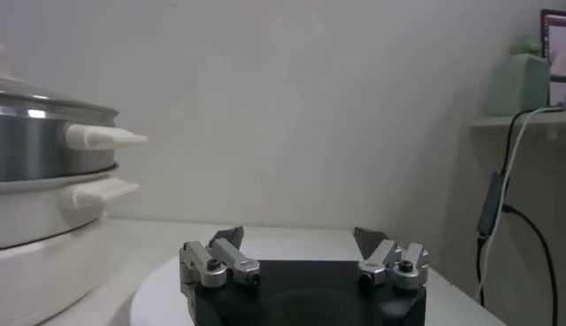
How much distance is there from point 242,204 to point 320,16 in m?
0.458

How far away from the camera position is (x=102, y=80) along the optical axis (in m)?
0.603

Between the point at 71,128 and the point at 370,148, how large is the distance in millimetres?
586

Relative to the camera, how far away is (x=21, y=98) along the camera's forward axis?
9.54 inches

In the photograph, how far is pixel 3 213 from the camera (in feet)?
0.793

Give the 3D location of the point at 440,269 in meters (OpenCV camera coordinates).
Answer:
(0.409, 0.278, 0.761)

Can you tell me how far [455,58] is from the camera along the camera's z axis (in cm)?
69.7

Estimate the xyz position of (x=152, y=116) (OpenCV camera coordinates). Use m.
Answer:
(-0.287, -0.102, 0.620)

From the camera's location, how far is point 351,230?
0.674 meters

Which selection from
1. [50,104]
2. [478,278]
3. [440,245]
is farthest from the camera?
[440,245]

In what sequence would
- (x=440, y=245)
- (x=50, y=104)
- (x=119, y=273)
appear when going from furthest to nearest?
(x=440, y=245) > (x=119, y=273) > (x=50, y=104)

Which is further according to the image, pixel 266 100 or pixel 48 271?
pixel 266 100

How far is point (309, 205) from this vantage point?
2.266 feet

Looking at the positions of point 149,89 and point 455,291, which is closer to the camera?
point 455,291

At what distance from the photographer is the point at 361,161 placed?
2.279 ft

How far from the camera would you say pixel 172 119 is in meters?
0.625

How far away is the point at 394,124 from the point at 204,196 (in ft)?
1.570

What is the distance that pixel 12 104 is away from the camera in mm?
238

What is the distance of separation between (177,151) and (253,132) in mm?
172

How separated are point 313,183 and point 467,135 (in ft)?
1.355

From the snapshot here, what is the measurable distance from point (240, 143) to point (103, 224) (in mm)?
342

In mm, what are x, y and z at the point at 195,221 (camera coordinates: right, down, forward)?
(-206, 129, 658)

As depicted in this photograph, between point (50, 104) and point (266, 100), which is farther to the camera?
point (266, 100)
